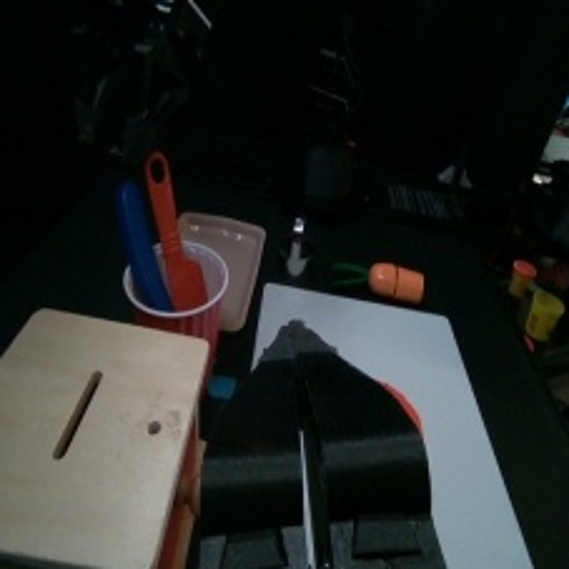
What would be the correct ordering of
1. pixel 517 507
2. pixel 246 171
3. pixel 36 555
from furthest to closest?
1. pixel 246 171
2. pixel 517 507
3. pixel 36 555

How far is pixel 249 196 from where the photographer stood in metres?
0.73

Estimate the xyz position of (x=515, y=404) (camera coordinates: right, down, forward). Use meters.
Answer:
(0.286, 0.112, 0.484)

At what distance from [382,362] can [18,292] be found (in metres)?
0.47

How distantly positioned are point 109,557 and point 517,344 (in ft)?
1.82

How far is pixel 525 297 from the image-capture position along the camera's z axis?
1004 millimetres

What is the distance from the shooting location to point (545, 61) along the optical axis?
2.704ft

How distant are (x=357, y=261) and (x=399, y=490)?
0.58m

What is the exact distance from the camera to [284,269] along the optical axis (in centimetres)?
59.0

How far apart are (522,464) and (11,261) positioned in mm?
662

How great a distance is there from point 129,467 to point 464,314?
1.659 feet

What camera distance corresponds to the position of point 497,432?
0.45 metres

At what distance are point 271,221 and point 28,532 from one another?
51.5 cm

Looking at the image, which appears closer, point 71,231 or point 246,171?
point 71,231

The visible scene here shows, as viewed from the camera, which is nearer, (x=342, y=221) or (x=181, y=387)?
(x=181, y=387)

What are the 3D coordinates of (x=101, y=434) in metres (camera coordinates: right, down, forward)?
(-0.123, 0.076, 0.263)

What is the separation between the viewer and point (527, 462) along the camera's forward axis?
43.0 cm

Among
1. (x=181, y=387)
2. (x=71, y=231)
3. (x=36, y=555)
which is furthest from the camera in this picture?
(x=71, y=231)

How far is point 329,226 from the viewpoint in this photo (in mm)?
702

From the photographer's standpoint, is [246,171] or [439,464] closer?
[439,464]

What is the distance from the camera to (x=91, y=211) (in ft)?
2.08

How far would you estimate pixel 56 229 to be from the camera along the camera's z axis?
1.941 ft

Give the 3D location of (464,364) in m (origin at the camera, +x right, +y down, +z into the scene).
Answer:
(0.239, 0.080, 0.519)
